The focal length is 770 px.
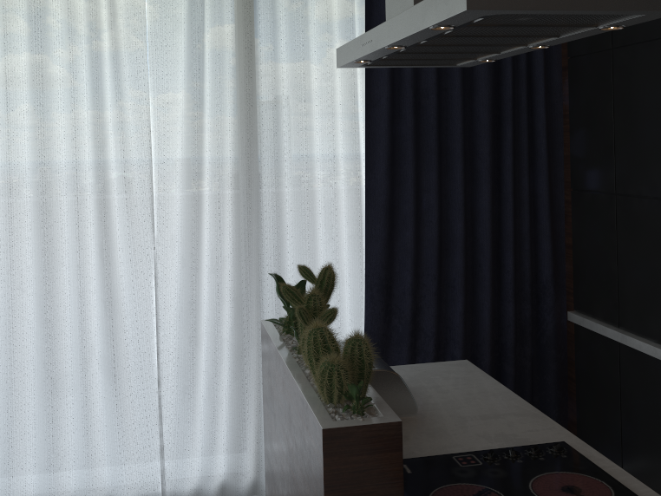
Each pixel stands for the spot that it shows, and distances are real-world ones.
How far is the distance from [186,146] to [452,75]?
123cm

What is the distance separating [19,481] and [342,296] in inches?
61.0

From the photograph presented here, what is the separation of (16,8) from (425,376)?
2.20m

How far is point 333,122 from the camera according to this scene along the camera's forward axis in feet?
11.0

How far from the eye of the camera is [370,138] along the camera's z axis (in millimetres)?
3371

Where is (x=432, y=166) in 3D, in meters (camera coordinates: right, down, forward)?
(0.46, -0.37, 3.43)

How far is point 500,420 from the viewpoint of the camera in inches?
89.8

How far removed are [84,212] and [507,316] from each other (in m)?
1.94

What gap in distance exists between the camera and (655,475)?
123 inches

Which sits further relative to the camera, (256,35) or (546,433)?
(256,35)

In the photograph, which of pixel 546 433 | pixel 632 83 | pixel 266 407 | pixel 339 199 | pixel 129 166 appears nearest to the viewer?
pixel 546 433

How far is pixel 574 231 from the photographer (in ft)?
11.6

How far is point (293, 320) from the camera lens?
2.47 metres

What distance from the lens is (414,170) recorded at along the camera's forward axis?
3.41m

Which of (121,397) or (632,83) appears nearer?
(632,83)

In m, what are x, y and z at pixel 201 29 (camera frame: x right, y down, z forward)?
(-0.55, -0.93, 3.15)

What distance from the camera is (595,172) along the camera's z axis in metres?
3.33

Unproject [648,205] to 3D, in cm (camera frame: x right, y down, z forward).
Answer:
(123, -16, 300)

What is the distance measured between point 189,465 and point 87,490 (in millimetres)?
430

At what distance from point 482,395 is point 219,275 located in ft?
4.36

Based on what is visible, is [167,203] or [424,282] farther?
[424,282]

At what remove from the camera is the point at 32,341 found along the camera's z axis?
3.27 m

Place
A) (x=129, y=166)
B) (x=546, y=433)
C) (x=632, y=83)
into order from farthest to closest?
(x=129, y=166) > (x=632, y=83) > (x=546, y=433)
